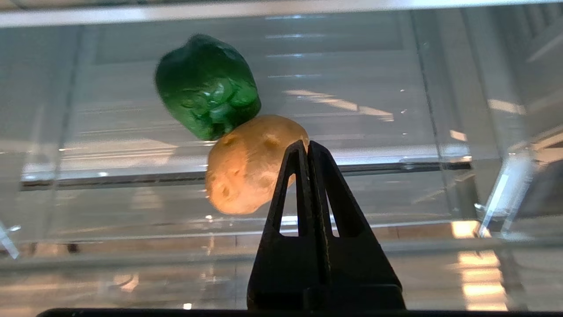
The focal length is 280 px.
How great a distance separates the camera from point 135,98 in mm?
285

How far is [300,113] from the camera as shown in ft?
0.956

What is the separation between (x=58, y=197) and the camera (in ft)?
1.062

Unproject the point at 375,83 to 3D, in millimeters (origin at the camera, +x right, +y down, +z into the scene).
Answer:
(97, -79, 296)

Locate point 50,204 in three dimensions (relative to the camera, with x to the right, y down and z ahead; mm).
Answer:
(-264, 51, 322)

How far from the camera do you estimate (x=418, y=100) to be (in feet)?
0.942

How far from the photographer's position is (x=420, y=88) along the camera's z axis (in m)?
0.289

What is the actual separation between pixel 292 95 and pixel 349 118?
0.209 feet

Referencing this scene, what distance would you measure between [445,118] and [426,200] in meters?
0.088

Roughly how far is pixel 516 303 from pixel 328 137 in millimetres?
223

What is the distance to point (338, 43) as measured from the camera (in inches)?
12.20

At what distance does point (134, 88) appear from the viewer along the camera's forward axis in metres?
0.286

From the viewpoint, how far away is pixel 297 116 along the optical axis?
11.44 inches

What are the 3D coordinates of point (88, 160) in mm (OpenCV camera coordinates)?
(-197, 0, 287)

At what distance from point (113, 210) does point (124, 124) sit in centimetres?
10.4

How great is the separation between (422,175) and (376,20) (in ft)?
0.579

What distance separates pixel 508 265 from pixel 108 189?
0.416m

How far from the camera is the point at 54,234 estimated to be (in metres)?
0.313
